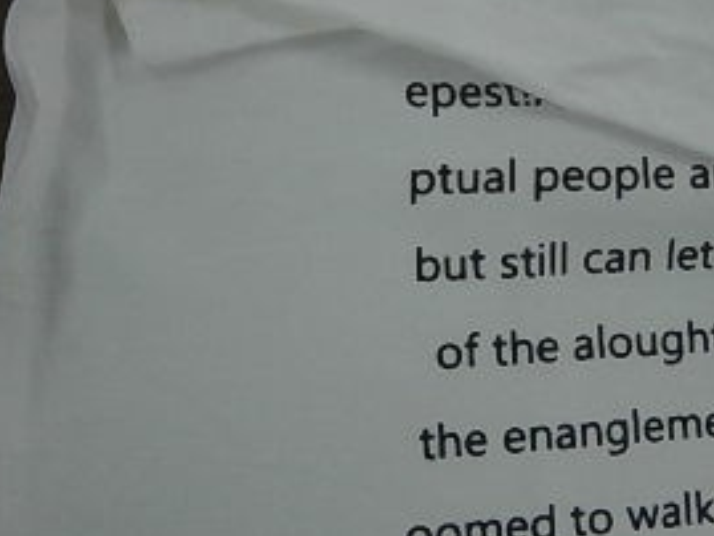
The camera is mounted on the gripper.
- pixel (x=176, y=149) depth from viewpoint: 0.304m.
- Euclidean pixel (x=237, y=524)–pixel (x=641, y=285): 0.121m.
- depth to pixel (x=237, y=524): 0.303m.
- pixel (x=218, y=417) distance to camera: 0.303m.
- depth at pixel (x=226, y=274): 0.305m.
